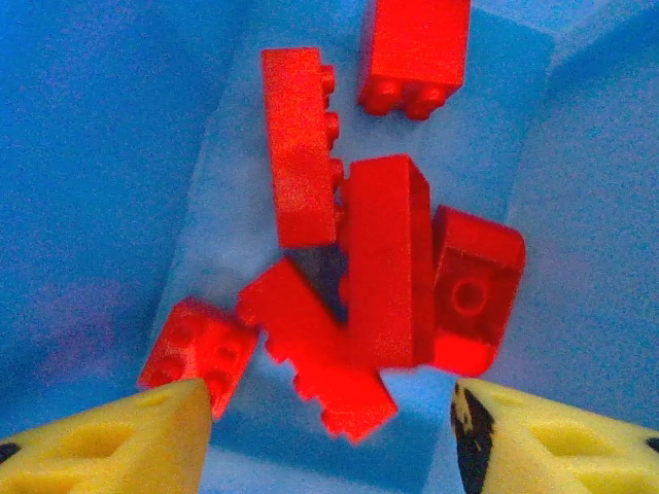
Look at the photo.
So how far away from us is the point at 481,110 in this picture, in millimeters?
Approximately 166 mm.

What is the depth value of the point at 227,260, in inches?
Approximately 6.2 in.

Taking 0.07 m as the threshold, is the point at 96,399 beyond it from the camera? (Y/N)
Y.

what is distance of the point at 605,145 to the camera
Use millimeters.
Approximately 126 mm.

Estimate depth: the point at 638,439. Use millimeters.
Approximately 63 mm.

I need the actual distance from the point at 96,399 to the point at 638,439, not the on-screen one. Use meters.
Approximately 0.133 m.

